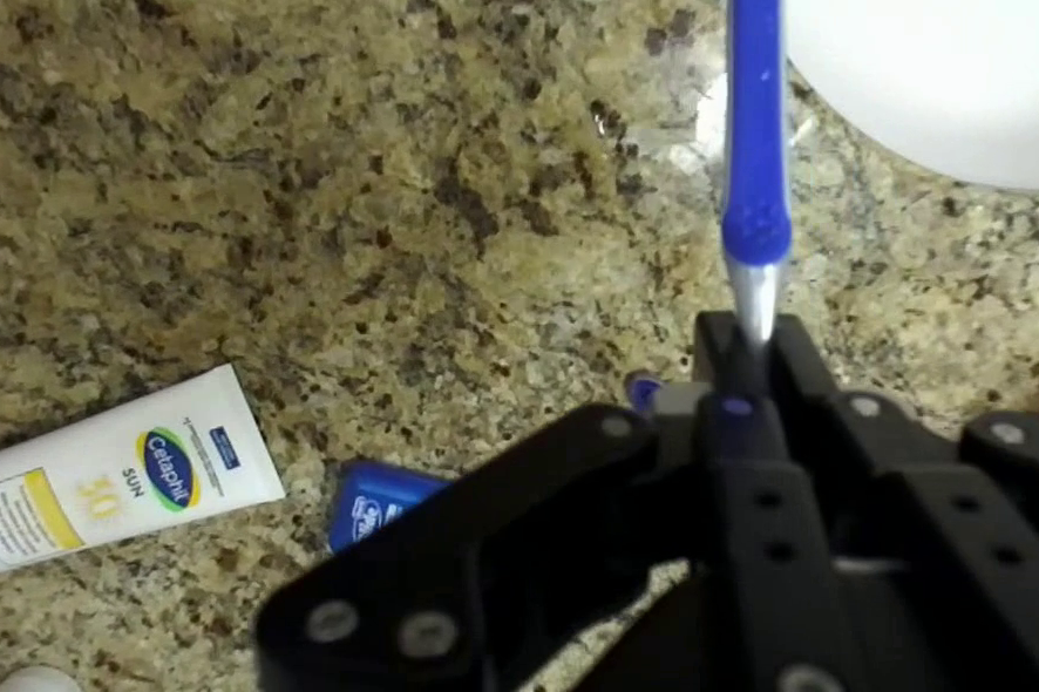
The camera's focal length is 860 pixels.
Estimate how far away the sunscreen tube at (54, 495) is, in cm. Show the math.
Actual size: about 4.8 cm
Edge pixels: (38, 436), (70, 553)
Size in pixels = sqrt((70 - 38)^2 + (553 - 436)^2) = 121 px
Depth = focal length * actual size / size in pixels = 860 * 4.8 / 121 = 34.1 cm
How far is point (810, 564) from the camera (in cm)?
8.6
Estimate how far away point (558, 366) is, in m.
0.35
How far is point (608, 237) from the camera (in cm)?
33.2
